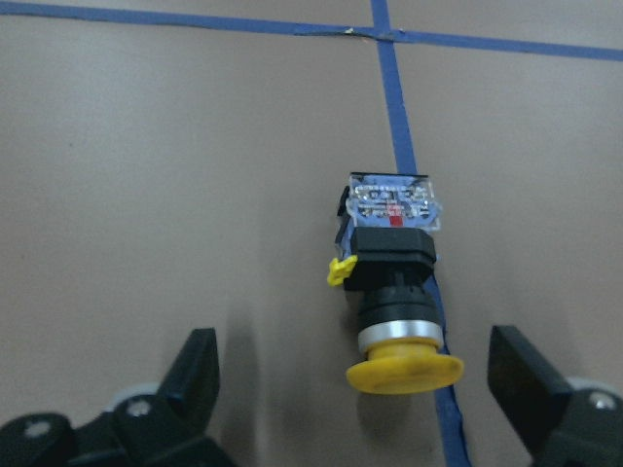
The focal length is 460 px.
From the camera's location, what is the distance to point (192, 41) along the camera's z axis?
0.751ft

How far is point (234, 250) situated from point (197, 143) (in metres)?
0.055

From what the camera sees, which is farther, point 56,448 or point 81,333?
point 81,333

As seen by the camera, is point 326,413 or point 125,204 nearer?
point 326,413

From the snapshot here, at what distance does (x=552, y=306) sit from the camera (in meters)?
0.194

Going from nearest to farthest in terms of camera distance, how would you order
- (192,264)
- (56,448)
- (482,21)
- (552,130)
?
(56,448) → (192,264) → (552,130) → (482,21)

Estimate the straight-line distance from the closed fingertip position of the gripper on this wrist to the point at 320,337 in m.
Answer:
0.018

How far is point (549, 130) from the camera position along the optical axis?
0.241 metres

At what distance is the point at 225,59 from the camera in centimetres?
22.7

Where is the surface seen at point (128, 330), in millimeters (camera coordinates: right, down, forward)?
(-68, 35, 163)

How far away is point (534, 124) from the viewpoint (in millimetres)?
242

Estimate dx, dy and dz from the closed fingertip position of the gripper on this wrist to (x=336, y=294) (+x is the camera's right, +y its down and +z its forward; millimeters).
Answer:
(-5, -14, 23)

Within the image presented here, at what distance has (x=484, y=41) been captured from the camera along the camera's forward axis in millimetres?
266

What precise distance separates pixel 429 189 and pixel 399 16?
0.140 meters

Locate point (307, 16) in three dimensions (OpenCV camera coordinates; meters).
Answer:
(-0.007, -0.119, 0.251)

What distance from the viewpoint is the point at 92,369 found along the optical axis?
0.155 meters

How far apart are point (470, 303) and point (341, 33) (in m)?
0.159

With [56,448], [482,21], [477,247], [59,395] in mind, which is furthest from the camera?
[482,21]

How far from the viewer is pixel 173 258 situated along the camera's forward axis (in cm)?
17.7

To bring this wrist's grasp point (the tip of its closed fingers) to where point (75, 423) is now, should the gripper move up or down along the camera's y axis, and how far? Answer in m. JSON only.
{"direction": "down", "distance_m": 0.024}

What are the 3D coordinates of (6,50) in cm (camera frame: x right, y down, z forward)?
(-14.4, -8.4, 20.9)

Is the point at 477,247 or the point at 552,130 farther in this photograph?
the point at 552,130

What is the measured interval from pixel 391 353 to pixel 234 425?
59 mm

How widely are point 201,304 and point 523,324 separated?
0.428 ft

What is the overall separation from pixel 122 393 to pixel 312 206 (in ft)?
0.333

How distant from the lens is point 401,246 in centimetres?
16.0

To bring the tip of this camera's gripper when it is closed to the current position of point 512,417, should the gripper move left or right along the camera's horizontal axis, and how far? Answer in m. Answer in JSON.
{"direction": "right", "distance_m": 0.043}
